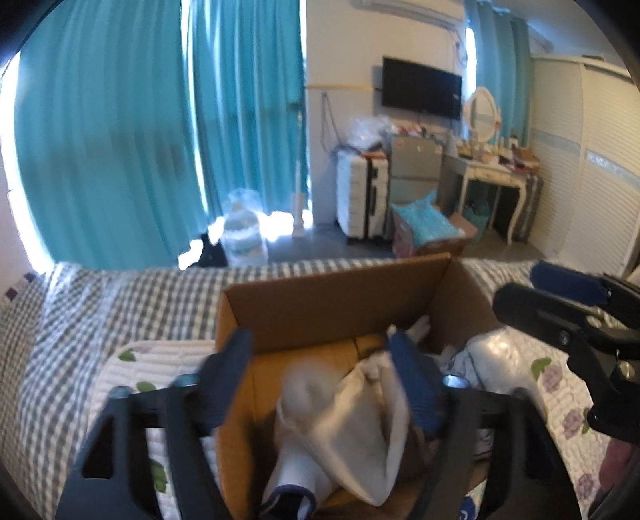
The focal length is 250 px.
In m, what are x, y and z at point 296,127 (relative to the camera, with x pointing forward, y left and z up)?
(1.724, 0.170, 1.123)

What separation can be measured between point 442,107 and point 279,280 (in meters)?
2.129

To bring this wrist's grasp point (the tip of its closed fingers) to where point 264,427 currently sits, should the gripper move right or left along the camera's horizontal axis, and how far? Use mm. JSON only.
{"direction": "left", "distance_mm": 50}

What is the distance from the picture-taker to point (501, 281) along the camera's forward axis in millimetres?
357

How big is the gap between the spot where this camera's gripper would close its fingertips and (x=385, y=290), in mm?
113

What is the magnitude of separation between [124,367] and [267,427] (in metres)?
0.200

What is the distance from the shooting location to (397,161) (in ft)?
4.819

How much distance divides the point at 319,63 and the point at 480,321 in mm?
1976

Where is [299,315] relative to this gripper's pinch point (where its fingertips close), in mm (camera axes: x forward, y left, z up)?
(90, 17, -7)

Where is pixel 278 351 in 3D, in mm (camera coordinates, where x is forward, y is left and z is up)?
(256, 43, -89)

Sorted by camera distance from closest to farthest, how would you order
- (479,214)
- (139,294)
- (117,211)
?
(139,294) → (117,211) → (479,214)

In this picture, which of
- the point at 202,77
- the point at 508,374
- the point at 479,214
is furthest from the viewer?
the point at 479,214

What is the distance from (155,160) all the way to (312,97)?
1.196 meters

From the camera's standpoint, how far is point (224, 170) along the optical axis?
1.824m

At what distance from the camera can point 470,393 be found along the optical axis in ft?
0.208

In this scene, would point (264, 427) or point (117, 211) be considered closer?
point (264, 427)

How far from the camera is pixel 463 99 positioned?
145.3cm

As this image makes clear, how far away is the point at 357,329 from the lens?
25.8cm

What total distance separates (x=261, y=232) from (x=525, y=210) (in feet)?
7.493

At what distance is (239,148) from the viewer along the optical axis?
1776 mm

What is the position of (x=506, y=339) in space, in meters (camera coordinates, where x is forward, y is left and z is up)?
(0.138, -0.139, -0.052)

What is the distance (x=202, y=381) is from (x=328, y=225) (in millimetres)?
2046

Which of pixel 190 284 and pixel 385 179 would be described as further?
pixel 385 179

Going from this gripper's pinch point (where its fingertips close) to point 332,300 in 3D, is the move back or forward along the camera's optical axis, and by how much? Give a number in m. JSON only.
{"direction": "forward", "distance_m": 0.086}

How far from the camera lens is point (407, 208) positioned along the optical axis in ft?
4.595

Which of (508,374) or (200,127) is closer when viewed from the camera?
(508,374)

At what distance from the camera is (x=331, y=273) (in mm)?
196
